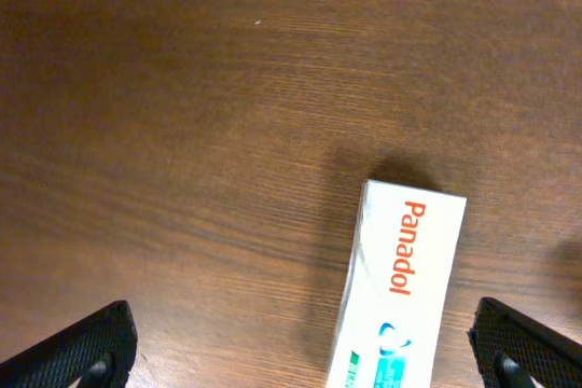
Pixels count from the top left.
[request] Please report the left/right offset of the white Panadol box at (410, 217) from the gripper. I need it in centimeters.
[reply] right by 5.1 centimeters
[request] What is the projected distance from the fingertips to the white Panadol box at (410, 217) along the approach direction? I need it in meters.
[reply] 0.079 meters
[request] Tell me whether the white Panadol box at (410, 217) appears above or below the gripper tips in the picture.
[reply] above
